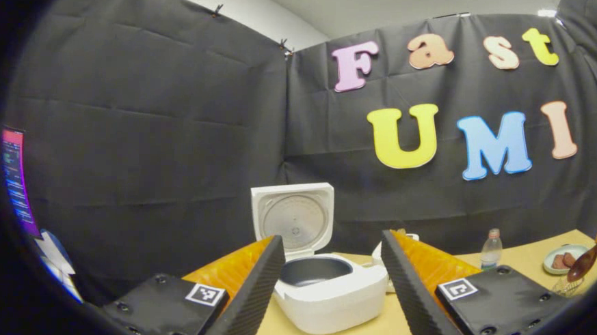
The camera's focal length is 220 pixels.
What's the distance to pixel (275, 200) from the camera position? Give it in inches. Answer: 26.0in
What distance is pixel (494, 211) from the camera at? Give it in inches. Answer: 27.5in
please estimate depth for the cooker near (325, 295)
Give it in inches. Answer: 15.5in
From the camera, how far is pixel (450, 37)? Give it in inches. Answer: 30.8in
Estimate the true distance between the cooker near (325, 295) and pixel (501, 137). Give it in inches. Answer: 40.7in
Say whether pixel (501, 137) is located less than 15in from the camera that shot this. Answer: no
Say the depth of pixel (278, 13). Give it in inches. Answer: 80.9in
dist pixel (275, 200) to pixel (293, 22)? Give it in inches. Answer: 108.2in
